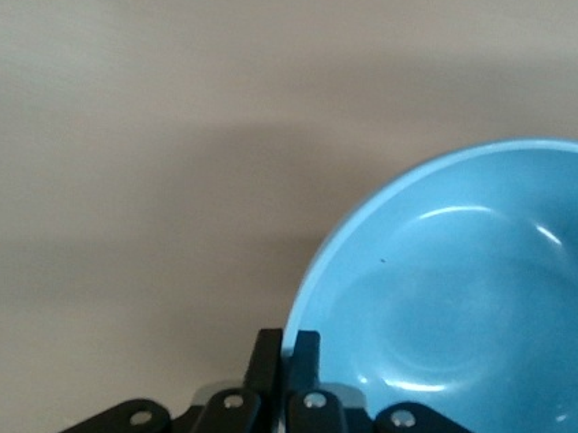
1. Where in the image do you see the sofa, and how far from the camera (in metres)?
I can't answer that: there isn't a sofa in the photo.
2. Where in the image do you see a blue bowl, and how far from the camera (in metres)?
x=536, y=312, 0.181 m
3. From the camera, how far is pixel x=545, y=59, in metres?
Approximately 0.239 m.
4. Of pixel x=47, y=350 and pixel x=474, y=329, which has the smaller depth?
Pixel x=474, y=329.
